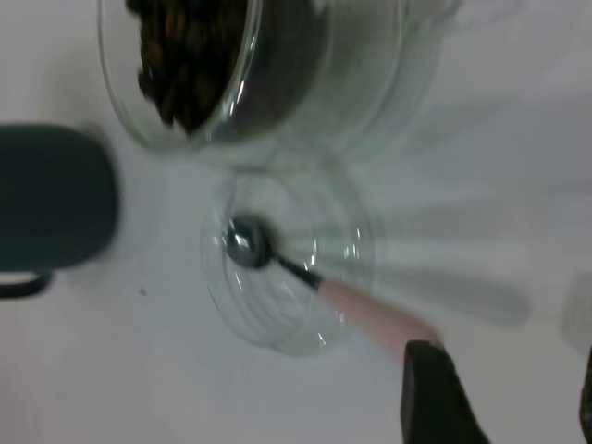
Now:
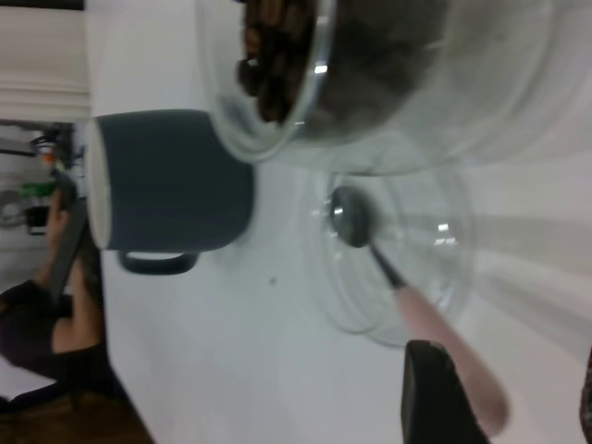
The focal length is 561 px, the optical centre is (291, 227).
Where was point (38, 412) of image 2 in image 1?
out of view
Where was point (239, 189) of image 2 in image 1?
[104, 203]
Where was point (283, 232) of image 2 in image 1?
[154, 242]
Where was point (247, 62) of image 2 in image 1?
[151, 76]
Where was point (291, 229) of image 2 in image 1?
[163, 239]
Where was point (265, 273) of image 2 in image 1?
[134, 285]
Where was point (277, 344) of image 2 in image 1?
[148, 353]
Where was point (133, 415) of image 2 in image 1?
out of view
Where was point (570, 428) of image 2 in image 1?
hidden
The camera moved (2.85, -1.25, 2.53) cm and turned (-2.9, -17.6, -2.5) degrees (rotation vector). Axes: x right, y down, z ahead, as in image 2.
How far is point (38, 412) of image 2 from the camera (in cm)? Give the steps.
Same point in image 1: out of view, so can't triangulate
Depth by eye ≈ 200.9 cm
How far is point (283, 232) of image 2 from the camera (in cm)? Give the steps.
Same point in image 1: (154, 242)
Lens distortion: small
With the camera's turn undone = (154, 242) rotated by (2.9, 17.6, 2.5) degrees = (329, 211)
Shift in x = 329 - 283 = 46 px
Pixels from centre = 329 - 291 = 38 px
Depth = (focal length · move right - pixels from centre · move ahead) / shift = (561 · 2.85 - 38 · 2.53) / 46 = (1598.85 - 96.14) / 46 = 1502.71 / 46 = 32.7 cm
